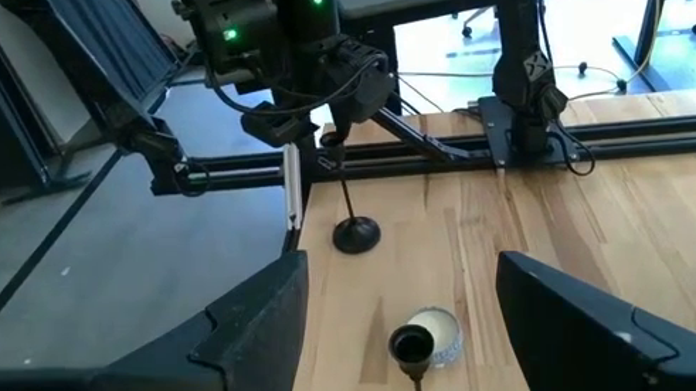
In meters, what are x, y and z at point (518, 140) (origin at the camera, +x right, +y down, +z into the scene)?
(0.273, -0.088, 0.725)

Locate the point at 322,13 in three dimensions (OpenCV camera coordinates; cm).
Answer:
(-2.3, -16.8, 42.2)

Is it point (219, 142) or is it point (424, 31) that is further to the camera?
point (424, 31)

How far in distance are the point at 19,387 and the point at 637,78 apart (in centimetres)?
306.4

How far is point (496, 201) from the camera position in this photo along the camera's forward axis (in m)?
0.678

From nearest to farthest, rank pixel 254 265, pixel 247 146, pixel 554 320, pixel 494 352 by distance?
1. pixel 554 320
2. pixel 494 352
3. pixel 254 265
4. pixel 247 146

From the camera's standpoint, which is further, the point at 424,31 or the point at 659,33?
the point at 424,31

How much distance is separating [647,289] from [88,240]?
7.487 ft

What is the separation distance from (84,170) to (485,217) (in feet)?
8.822

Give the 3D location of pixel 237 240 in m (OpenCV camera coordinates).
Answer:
(-0.471, 0.191, 1.995)

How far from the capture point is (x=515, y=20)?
0.575 meters

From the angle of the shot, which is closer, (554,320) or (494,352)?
(554,320)

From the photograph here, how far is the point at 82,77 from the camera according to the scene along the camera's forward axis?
0.672m

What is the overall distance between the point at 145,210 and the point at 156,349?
95.28 inches

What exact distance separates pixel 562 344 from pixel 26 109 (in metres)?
3.107

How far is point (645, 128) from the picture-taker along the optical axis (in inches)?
28.69

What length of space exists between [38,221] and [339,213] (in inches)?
89.34

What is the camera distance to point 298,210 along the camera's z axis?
2.346 feet

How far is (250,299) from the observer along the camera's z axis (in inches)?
3.13

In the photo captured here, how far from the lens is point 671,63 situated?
8.450 ft

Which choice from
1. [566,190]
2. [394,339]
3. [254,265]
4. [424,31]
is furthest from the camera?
[424,31]

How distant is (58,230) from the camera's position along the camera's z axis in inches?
89.65

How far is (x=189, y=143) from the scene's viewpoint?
2.792 m
